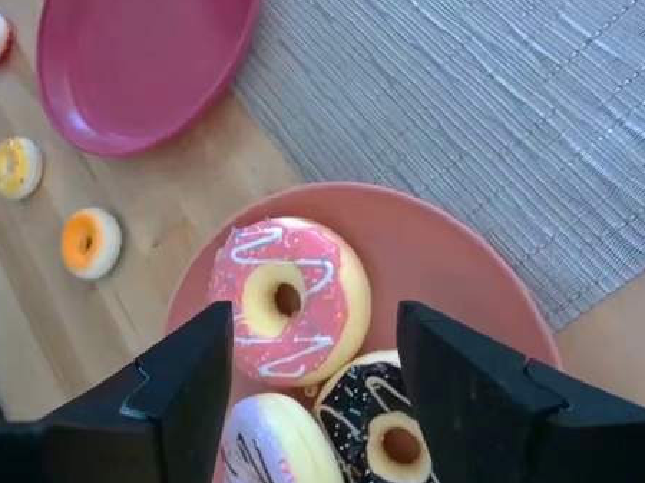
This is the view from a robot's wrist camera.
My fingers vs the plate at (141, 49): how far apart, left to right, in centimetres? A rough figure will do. Should be 11 centimetres left.
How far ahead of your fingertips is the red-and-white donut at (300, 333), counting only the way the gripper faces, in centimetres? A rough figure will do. About 9 centimetres along the axis.
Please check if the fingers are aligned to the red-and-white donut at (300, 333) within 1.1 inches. No.
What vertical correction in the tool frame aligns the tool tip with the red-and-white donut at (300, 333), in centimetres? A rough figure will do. Shift 6 centimetres down.
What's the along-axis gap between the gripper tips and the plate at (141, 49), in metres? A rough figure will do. About 0.26 metres, forward only.
